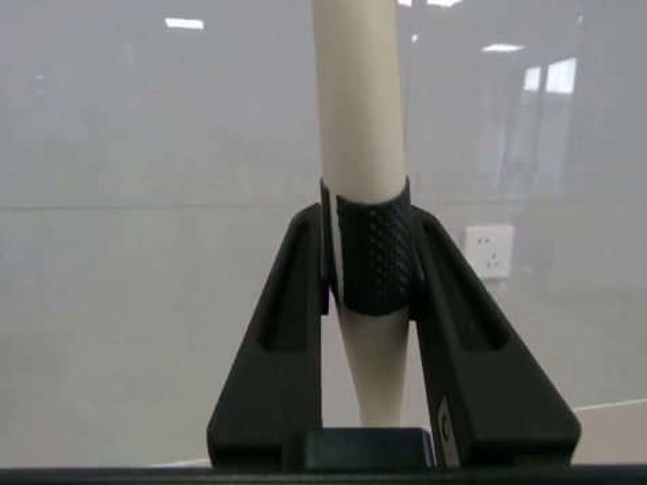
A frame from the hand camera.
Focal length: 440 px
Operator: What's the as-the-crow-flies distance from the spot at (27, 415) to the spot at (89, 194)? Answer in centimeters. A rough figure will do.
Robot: Roughly 32 centimeters.
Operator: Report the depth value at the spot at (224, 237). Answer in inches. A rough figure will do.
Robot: Roughly 25 inches.
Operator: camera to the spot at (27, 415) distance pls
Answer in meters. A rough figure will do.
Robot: Roughly 0.62 meters.
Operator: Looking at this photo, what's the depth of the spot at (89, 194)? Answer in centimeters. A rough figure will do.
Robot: Roughly 58 centimeters.
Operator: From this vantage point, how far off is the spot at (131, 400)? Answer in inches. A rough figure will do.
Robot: Roughly 25 inches.
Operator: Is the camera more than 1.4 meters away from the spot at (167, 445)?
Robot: No.
